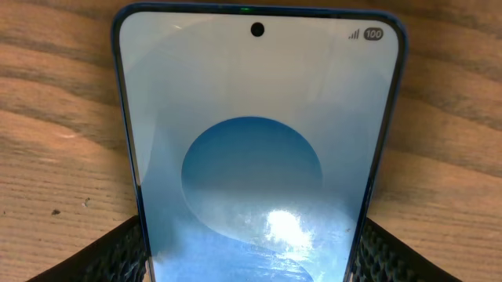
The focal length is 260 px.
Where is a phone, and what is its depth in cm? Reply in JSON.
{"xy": [259, 84], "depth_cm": 6.6}
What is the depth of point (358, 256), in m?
0.089
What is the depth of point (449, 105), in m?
0.078
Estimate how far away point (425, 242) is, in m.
0.099
